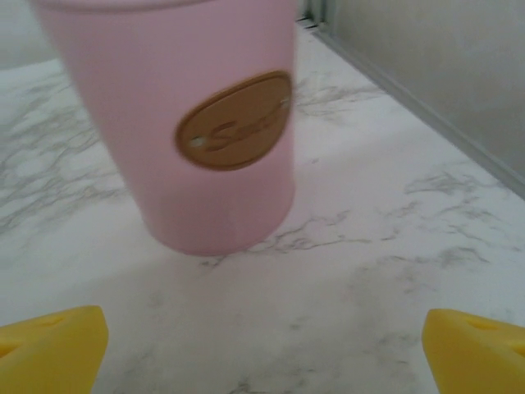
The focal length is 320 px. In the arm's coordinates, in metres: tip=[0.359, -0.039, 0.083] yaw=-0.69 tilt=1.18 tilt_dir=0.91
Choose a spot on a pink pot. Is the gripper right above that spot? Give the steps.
Pink pot: at (205, 139)
Going straight down, the gripper lands at: (276, 386)
Error right in the image ≈ -0.023 m
Error up in the image ≈ 0.067 m
Image right, in the arm's axes = (cos(yaw), sin(yaw)) = (cos(-0.69), sin(-0.69)) = (0.771, -0.637)
Image up, in the arm's axes = (-sin(yaw), cos(yaw)) = (0.637, 0.771)
Move = error right × image right + error up × image up = -0.023 × (0.771, -0.637) + 0.067 × (0.637, 0.771) = (0.025, 0.066) m
Target = tip + move = (0.359, -0.039) + (0.025, 0.066) = (0.384, 0.027) m
Length of the move = √(0.025² + 0.066²) = 0.071 m
Lined up (within 0.02 m)? 0.071 ≥ 0.02, so no
